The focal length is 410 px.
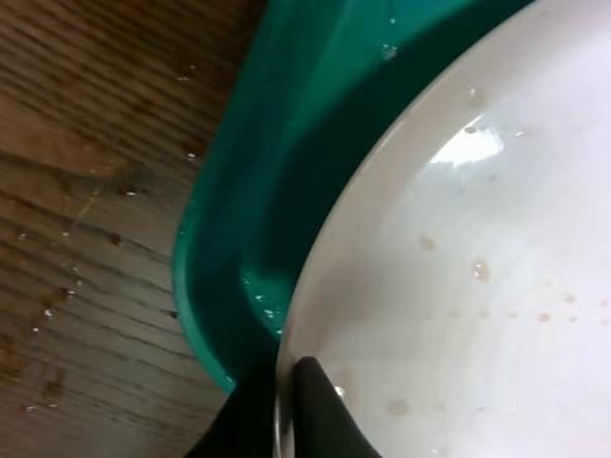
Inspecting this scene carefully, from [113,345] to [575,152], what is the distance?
13.5cm

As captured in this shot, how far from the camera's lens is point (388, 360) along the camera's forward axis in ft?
0.352

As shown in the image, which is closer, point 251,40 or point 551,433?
point 251,40

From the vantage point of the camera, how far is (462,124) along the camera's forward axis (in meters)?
0.096

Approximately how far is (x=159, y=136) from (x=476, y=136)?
76mm

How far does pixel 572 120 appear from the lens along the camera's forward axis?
0.317ft

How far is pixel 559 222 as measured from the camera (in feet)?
0.344

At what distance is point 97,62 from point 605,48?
113 millimetres

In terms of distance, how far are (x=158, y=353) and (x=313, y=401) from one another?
0.070 metres

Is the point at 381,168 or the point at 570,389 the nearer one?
the point at 381,168

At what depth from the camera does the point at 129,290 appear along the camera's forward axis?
0.116 m

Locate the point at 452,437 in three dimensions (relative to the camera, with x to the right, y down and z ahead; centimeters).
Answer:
(4.1, 5.8, 11.6)

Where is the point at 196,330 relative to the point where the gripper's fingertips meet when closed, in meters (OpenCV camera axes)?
(-0.023, -0.007, 0.014)

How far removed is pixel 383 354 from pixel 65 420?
0.107 m

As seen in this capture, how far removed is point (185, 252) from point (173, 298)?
20 mm

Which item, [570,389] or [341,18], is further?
[570,389]

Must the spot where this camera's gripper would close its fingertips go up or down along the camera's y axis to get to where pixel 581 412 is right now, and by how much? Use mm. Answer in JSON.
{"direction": "down", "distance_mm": 19}

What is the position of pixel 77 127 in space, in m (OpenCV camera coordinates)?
(-0.057, -0.025, 0.100)

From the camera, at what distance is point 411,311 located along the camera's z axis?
0.106m

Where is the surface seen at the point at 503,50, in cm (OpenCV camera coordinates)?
(4.2, -3.8, 9.1)

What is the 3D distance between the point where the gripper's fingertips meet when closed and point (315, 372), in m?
0.015

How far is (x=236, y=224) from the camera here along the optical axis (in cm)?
10.5

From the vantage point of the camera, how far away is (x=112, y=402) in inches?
5.10

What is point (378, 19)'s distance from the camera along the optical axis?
0.093 meters

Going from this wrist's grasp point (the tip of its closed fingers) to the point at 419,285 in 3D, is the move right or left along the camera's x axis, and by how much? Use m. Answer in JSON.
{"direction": "right", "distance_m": 0.034}
